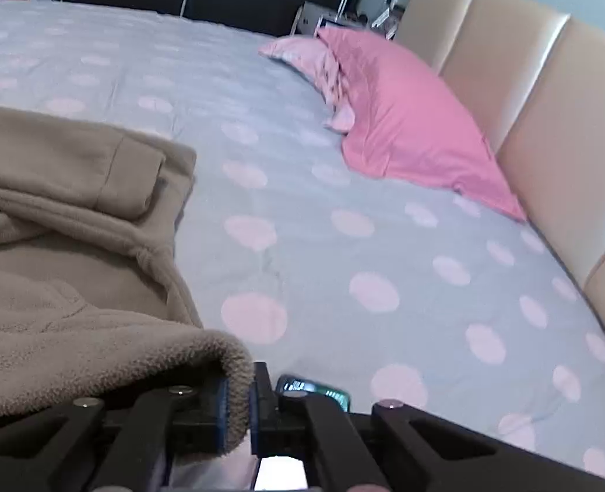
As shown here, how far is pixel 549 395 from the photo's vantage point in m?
0.52

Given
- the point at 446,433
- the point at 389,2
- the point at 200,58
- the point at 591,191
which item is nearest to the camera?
the point at 446,433

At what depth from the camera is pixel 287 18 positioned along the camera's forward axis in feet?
7.68

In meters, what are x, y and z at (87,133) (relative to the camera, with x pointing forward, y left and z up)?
(0.466, 0.253, 0.139)

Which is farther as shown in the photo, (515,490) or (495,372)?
(495,372)

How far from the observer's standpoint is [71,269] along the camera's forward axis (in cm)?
38.1

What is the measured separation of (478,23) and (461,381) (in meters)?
1.23

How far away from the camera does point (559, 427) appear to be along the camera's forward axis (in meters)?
0.48

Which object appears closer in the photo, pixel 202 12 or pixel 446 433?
pixel 446 433

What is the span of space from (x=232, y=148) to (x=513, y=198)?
676 mm

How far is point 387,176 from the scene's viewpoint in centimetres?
85.9

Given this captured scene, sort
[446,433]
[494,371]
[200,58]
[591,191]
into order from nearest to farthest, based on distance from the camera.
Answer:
[446,433], [494,371], [591,191], [200,58]

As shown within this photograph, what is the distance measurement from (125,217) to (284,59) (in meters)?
1.00

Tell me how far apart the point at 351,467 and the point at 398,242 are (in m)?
0.62

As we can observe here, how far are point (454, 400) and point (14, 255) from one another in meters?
0.50

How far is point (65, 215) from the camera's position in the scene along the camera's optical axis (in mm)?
385

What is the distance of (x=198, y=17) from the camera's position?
2.25 meters

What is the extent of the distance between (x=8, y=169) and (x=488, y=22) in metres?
1.36

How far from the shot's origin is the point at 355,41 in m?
1.17

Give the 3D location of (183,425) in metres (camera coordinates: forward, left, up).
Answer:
(0.085, 0.025, -0.038)

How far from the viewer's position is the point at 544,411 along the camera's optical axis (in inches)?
19.34

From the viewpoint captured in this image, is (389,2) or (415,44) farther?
(389,2)

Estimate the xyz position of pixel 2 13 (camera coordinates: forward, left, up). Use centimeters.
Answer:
(105.2, 96.9, 81.1)
